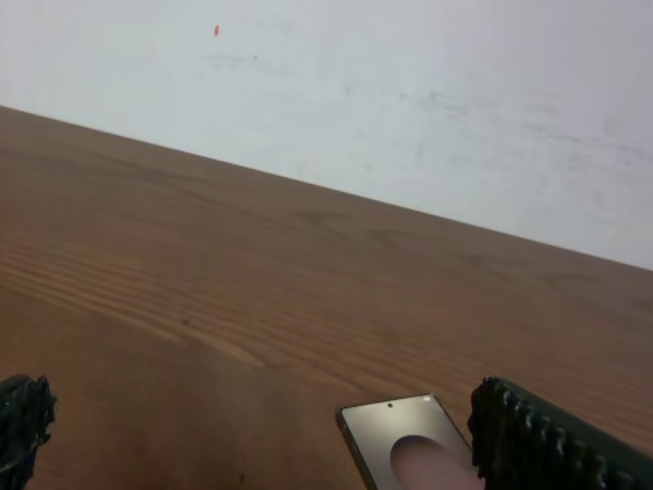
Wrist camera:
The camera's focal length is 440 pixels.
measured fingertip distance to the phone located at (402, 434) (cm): 22
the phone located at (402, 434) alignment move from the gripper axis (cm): 9 right and 16 down
